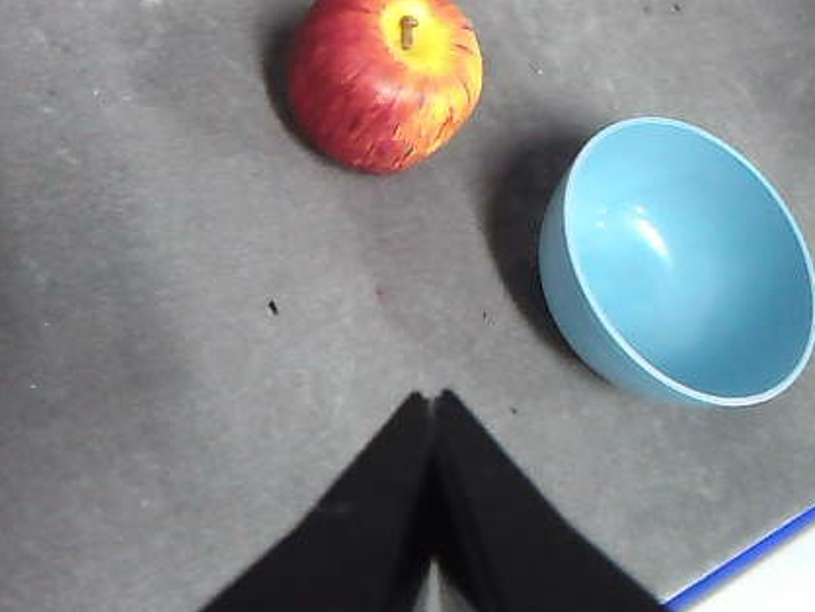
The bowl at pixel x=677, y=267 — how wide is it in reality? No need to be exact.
Around 12 centimeters across.
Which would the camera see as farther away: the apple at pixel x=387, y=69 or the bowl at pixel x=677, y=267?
That's the bowl.
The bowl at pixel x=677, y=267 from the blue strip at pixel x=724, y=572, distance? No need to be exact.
I'd say 13 centimeters.
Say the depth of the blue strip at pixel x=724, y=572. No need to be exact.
36 centimeters, roughly.
